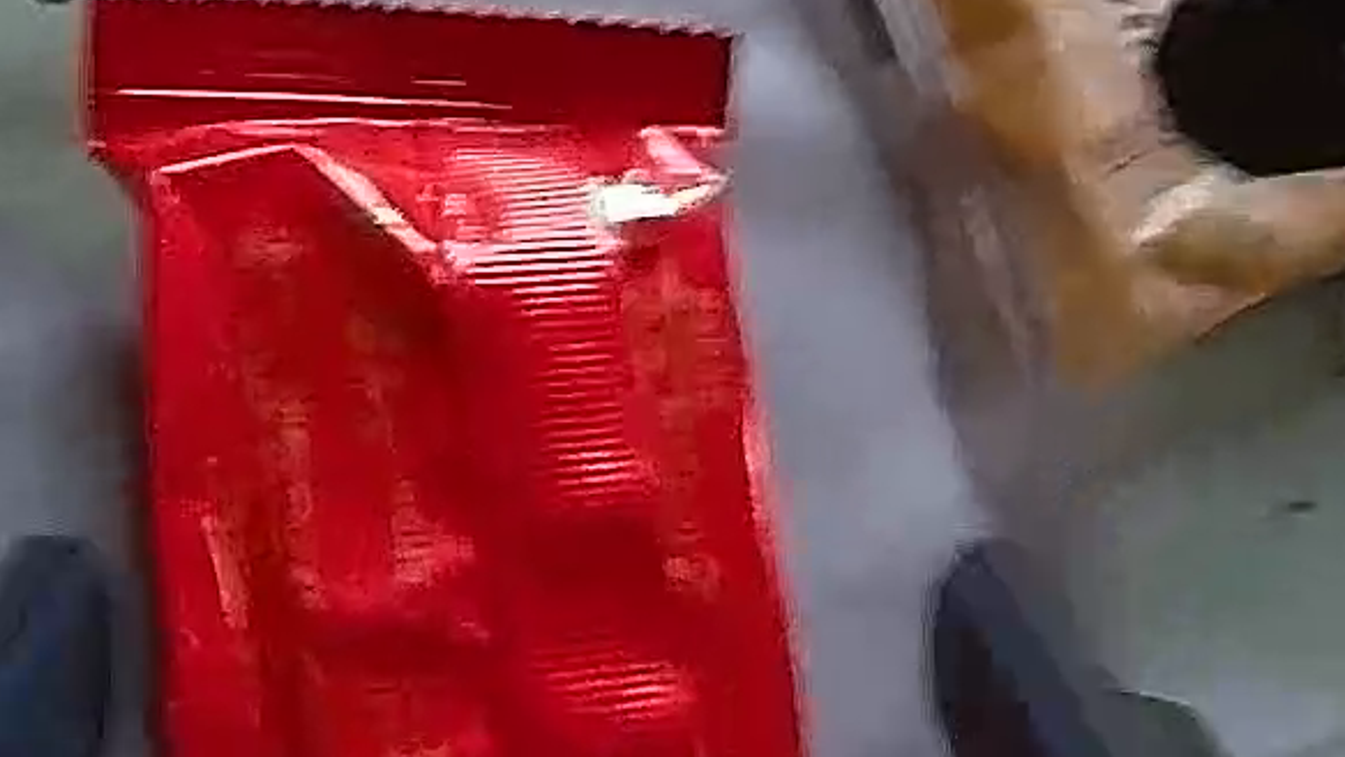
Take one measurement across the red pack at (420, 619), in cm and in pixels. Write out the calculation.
Real size ≈ 5.1 cm
Edge pixels: (165, 641), (777, 590)
Size in the image = √((777 − 165)² + (641 − 590)²) = 614 px
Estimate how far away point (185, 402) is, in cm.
11.7
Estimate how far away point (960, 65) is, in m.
0.147
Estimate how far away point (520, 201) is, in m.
0.126
